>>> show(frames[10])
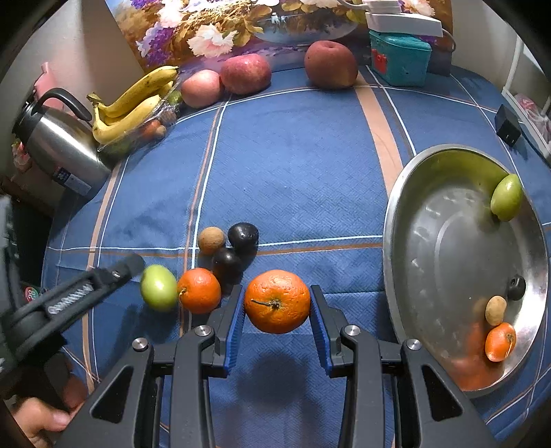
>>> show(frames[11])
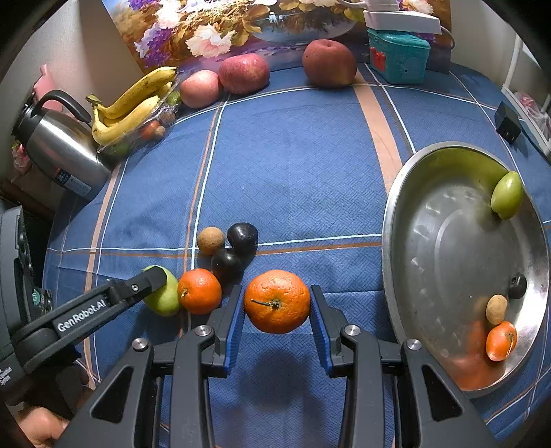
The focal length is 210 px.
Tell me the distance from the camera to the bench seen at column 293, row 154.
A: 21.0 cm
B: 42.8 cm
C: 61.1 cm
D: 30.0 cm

A

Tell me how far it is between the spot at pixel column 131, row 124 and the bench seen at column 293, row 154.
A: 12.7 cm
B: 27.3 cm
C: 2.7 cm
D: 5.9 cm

B

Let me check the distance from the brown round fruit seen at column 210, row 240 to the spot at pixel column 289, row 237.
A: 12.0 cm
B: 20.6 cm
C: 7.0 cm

C

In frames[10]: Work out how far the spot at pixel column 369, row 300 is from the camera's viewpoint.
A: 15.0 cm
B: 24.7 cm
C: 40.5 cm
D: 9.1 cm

A

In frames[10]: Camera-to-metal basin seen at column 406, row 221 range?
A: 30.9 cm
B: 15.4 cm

B

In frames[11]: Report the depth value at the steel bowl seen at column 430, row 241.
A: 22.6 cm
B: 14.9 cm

B

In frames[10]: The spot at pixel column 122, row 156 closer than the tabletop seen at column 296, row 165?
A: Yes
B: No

B

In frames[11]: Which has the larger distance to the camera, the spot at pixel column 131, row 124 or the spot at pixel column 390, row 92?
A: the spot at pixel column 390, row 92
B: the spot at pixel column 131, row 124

B

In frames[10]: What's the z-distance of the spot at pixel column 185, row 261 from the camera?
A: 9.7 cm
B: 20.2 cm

B

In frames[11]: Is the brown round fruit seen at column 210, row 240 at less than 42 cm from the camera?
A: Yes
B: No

A

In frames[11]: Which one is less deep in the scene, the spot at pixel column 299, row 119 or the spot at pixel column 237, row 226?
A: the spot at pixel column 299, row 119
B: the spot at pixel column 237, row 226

B

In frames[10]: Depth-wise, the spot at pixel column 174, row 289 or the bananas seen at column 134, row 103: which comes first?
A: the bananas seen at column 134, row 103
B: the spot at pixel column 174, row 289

B

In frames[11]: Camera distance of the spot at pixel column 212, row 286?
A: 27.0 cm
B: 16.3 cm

B

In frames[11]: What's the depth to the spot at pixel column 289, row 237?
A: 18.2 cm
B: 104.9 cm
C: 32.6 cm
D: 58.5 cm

A

